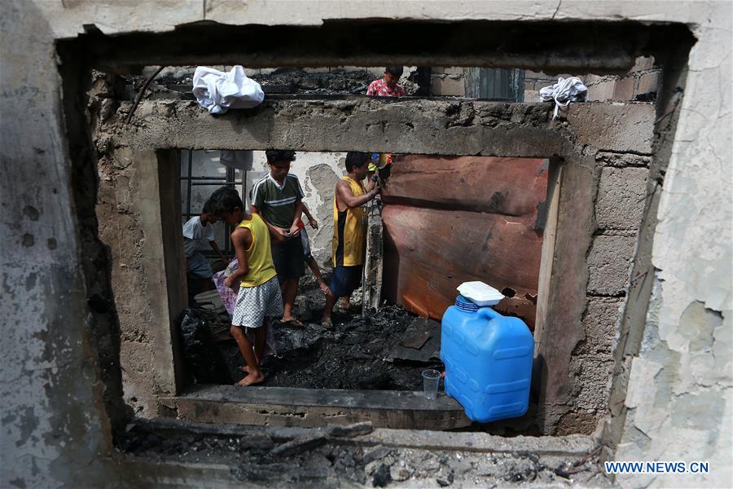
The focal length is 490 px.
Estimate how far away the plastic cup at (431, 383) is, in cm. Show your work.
Edges: (430, 368), (430, 399)
Physical span ≈ 23.1 cm
Span in the image = 399 - 368 = 31 px
Depth = focal length * physical span / span in the image = 490 * 23.1 / 31 = 365.1 cm
